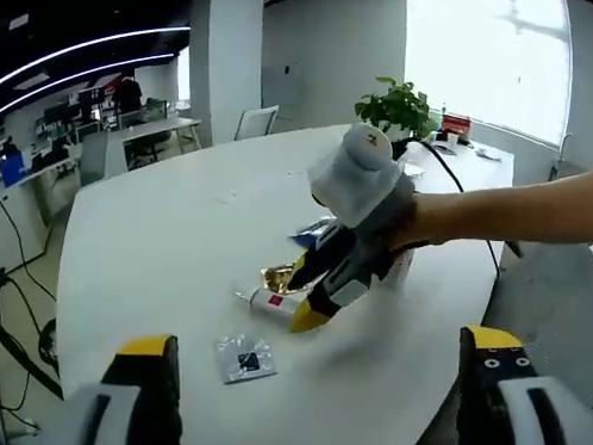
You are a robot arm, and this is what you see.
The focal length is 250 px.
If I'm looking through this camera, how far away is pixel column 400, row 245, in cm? 20.5
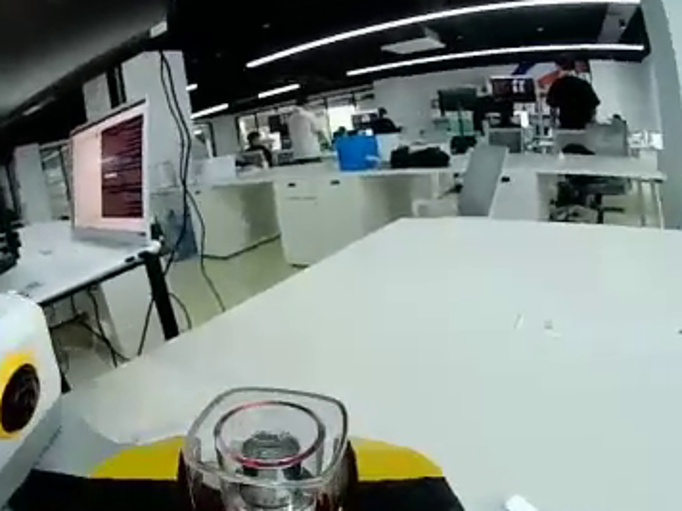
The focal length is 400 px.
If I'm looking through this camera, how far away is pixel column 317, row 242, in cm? 302.1
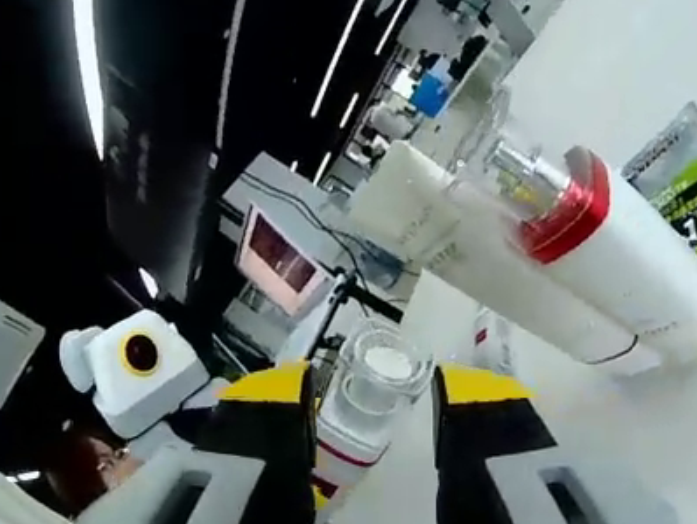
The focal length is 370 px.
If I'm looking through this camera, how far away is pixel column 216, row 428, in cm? 7.6
